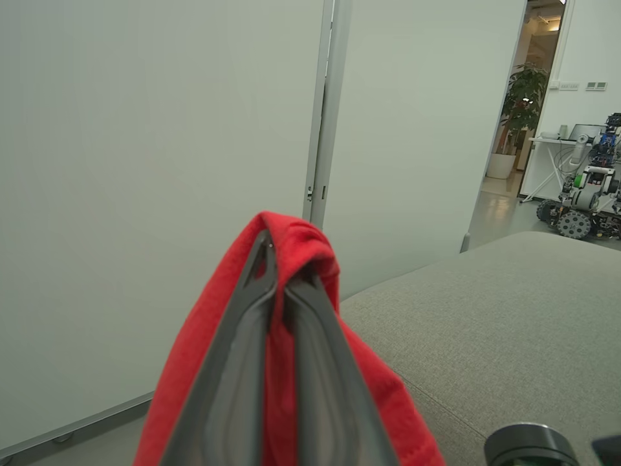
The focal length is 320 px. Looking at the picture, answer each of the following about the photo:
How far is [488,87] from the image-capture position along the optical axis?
45.68 inches

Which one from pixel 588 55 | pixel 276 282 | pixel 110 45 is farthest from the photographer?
pixel 588 55

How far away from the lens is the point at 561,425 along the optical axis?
37.8 centimetres

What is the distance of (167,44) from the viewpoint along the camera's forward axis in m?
0.46

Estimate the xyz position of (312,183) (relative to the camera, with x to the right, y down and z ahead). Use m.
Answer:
(0.006, -0.125, 0.791)

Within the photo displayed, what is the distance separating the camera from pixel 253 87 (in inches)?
23.31

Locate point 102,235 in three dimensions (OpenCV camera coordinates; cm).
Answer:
(-34.4, 0.4, 48.7)

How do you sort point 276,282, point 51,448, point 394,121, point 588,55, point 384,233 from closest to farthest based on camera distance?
point 276,282 → point 51,448 → point 394,121 → point 384,233 → point 588,55

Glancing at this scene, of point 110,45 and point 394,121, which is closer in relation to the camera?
point 110,45

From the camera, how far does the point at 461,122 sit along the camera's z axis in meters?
1.12

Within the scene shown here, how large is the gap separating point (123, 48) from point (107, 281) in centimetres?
38.0

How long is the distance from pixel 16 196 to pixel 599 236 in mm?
3680

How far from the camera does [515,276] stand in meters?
0.72

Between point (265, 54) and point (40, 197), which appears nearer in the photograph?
point (40, 197)

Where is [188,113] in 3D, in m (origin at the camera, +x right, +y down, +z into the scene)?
(-0.209, -0.209, 0.521)

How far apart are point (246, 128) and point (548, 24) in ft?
15.80

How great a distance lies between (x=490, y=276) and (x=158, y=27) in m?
0.79

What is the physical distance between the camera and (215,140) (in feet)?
1.88

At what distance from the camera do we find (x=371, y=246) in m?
1.04

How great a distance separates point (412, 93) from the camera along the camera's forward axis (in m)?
0.91

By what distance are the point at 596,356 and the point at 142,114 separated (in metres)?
0.77

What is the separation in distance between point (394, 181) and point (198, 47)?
0.69 meters

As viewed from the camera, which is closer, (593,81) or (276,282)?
(276,282)
